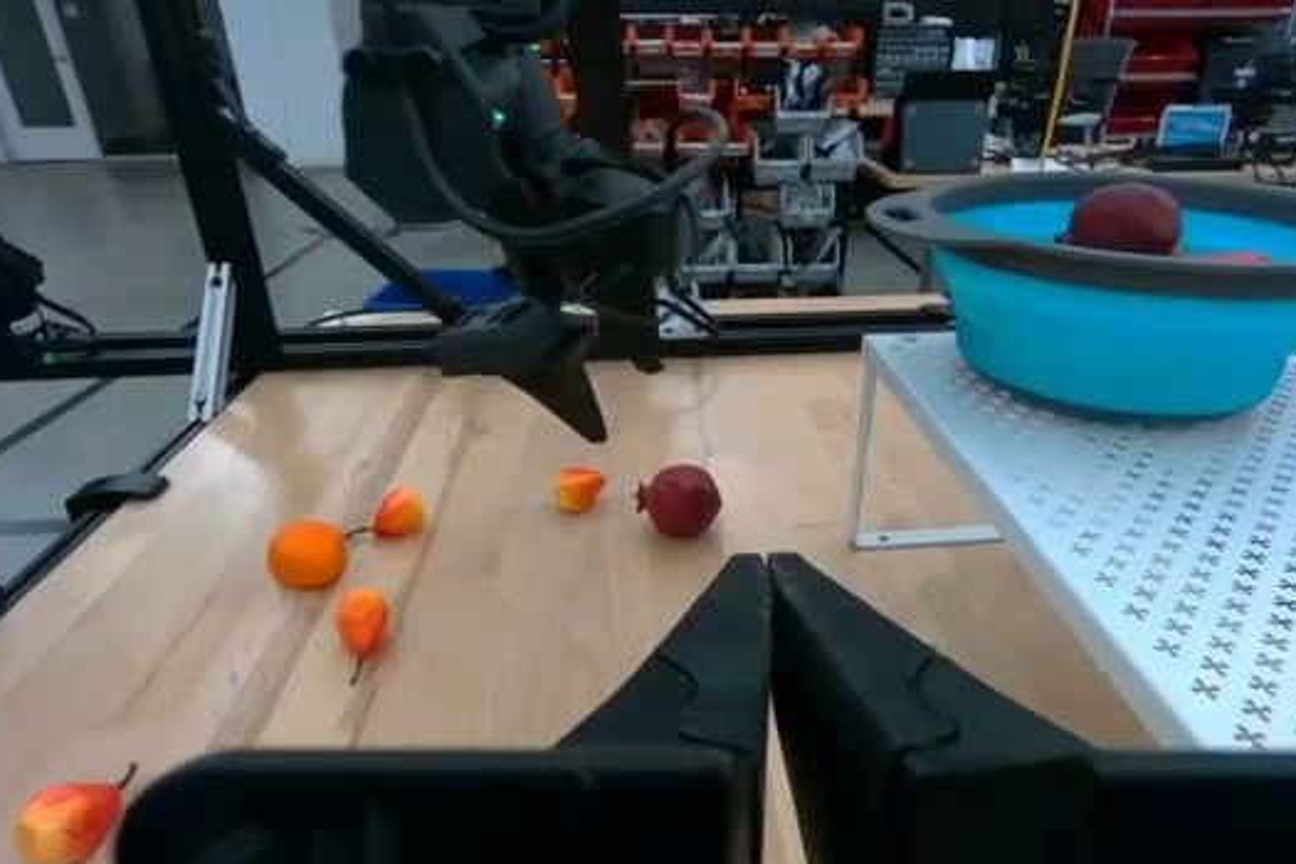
- Does the dark red fruit near 675,497 measure narrower than 4 inches?
- Yes.
- To put the small orange fruit near 309,554 where the dark red fruit near 675,497 is, should it go right or left in the photo?
- Right.
